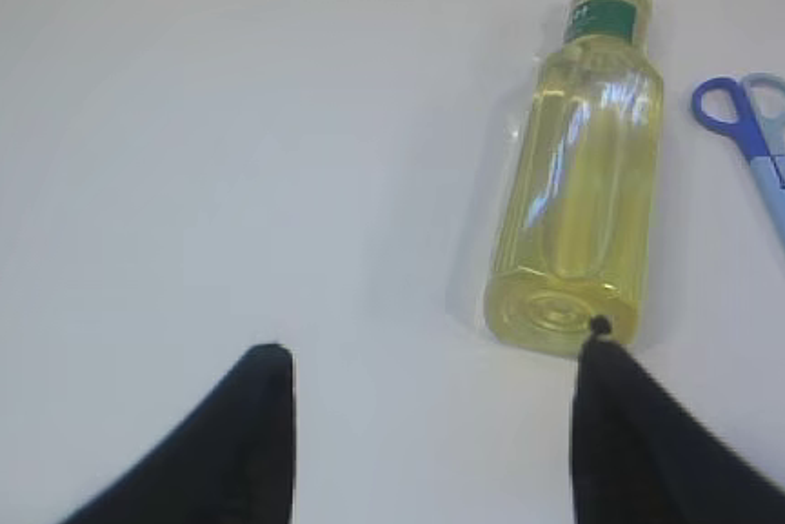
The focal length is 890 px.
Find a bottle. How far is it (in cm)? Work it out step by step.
Pixel: (571, 242)
Endpoints: (522, 147), (655, 177)
Size in the image = √((655 − 522)² + (177 − 147)²) = 136 px
Actual size ≈ 5.8 cm
Distance from the camera = focal length × actual size ÷ size in the image = 890 × 5.8 ÷ 136 = 38.0 cm
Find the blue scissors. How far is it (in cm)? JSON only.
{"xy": [756, 133], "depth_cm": 44.7}
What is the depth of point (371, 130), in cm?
45.7
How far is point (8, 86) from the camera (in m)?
0.47
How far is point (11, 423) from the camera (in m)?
0.36
